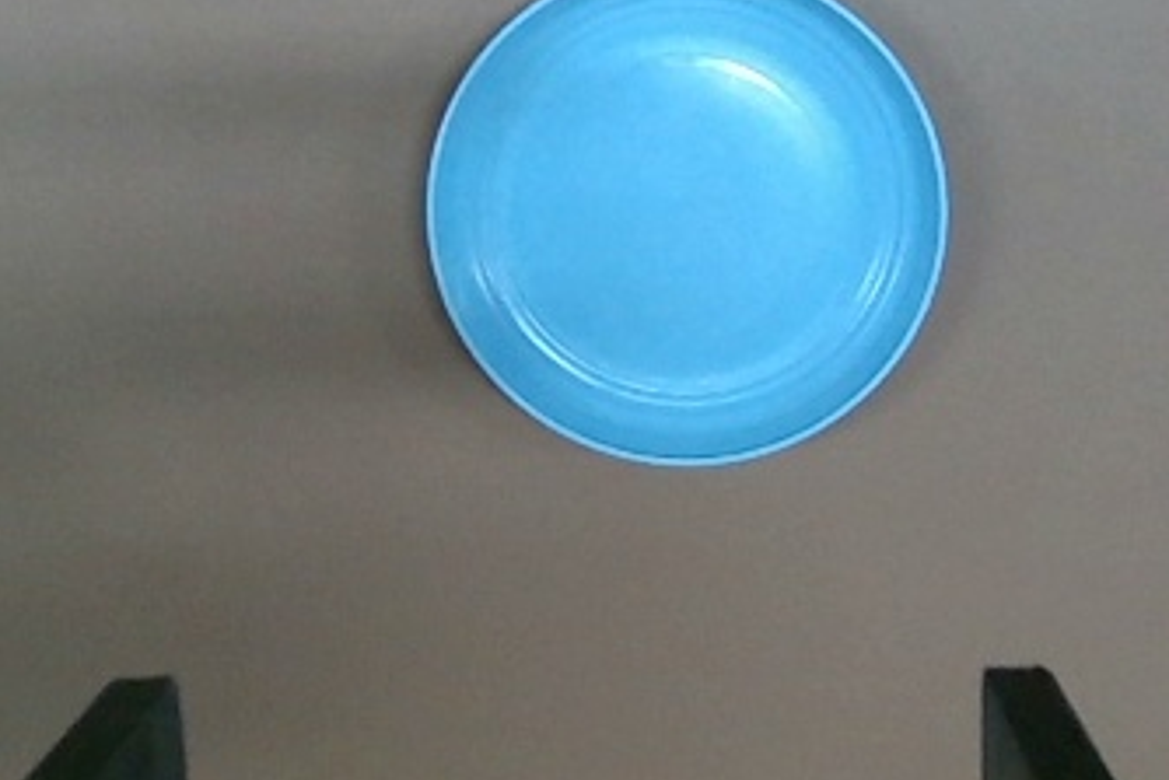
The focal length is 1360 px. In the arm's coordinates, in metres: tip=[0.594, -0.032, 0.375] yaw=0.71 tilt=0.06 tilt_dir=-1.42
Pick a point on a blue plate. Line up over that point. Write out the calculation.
Blue plate: pixel (687, 183)
Going straight down, the gripper lands at: (670, 188)
Error right in the picture ≈ 0.007 m
Error up in the picture ≈ 0.002 m
Picture right, in the arm's axes = (cos(yaw), sin(yaw)) = (cos(0.71), sin(0.71)) = (0.758, 0.652)
Picture up, in the arm's axes = (-sin(yaw), cos(yaw)) = (-0.652, 0.758)
Move = error right · picture right + error up · picture up = 0.007 · (0.758, 0.652) + 0.002 · (-0.652, 0.758) = (0.004, 0.006) m
Goal = tip + move = (0.594, -0.032) + (0.004, 0.006) = (0.598, -0.026) m
Distance to move = √(0.004² + 0.006²) = 0.007 m
Already lined up (within 0.02 m)? 0.007 < 0.02, so yes
